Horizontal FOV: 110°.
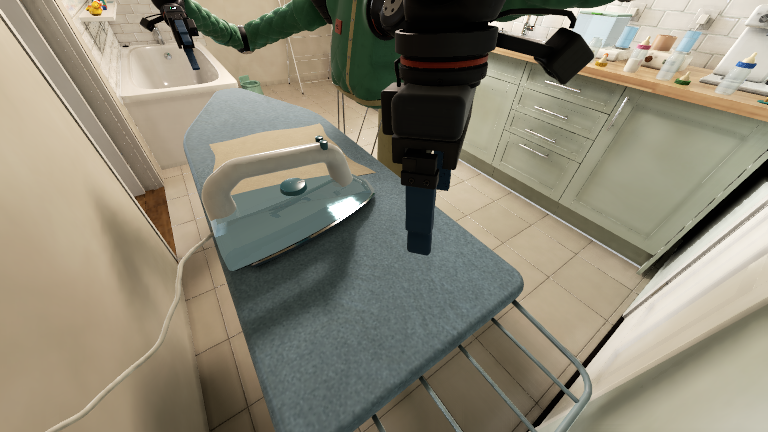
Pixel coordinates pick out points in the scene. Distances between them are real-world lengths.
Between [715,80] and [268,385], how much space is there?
1969mm

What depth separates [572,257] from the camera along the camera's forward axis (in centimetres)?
162.9

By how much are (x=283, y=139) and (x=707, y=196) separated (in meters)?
1.783

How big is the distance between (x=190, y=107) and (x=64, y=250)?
1.793 meters

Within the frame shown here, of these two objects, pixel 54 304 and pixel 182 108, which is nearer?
pixel 54 304

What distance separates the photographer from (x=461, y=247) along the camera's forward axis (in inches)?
17.95

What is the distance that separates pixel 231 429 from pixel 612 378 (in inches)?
47.66

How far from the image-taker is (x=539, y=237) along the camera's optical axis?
5.719 feet

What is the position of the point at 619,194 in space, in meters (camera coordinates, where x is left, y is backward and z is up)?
(-1.288, -1.495, 0.118)

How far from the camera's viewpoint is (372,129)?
2.837 m

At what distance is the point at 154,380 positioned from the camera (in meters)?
0.740

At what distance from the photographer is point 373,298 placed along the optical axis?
14.85 inches

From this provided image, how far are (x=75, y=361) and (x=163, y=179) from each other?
6.374 feet

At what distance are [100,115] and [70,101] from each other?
134 millimetres

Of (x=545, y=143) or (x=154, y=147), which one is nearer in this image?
(x=545, y=143)

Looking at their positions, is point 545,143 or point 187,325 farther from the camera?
point 545,143

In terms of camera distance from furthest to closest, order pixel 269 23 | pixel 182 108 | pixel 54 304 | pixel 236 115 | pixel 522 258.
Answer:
pixel 182 108 > pixel 522 258 > pixel 269 23 > pixel 236 115 > pixel 54 304

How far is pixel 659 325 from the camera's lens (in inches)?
32.60

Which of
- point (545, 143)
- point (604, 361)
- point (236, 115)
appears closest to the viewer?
point (236, 115)

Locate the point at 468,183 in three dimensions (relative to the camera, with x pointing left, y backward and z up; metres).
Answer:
(-0.670, -2.167, 0.258)

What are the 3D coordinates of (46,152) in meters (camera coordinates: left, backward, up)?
(0.859, -0.695, 0.162)

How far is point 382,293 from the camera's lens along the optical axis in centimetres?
38.4

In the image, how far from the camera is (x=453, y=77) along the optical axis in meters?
0.179
